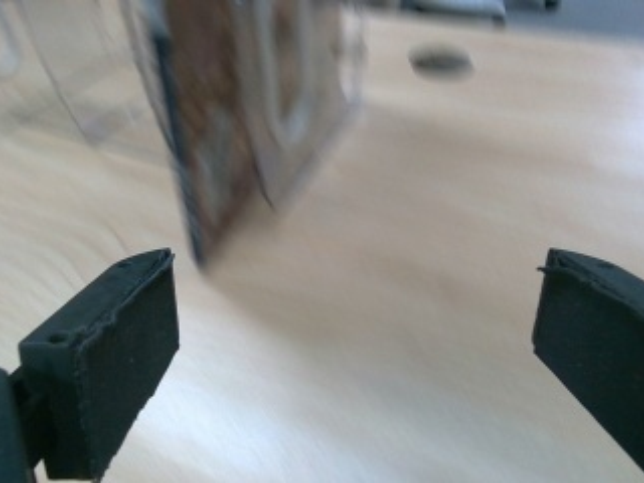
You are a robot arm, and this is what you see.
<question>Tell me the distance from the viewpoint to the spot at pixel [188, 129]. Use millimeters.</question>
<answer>172</answer>
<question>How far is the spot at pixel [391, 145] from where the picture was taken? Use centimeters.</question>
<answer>27.3</answer>
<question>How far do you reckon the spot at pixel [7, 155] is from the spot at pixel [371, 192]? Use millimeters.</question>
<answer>245</answer>
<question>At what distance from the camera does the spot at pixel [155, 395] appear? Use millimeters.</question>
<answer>170</answer>
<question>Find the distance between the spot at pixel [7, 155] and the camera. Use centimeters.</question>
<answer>28.9</answer>
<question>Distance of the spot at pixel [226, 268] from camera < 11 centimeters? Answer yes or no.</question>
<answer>No.</answer>
